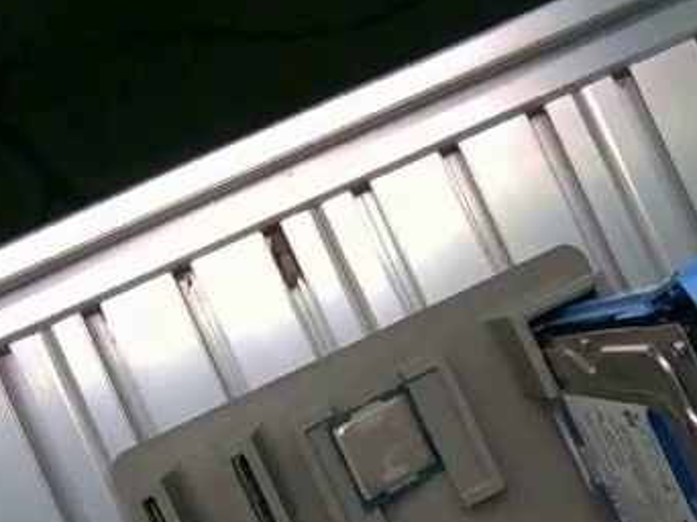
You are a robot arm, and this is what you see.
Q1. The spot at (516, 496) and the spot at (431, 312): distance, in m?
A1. 0.080

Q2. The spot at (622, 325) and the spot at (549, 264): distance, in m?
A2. 0.112

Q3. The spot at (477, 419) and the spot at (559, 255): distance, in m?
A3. 0.073

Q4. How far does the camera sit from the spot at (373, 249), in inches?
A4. 13.0

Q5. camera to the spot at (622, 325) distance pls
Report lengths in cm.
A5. 21.2

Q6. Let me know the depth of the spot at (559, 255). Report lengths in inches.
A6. 12.7

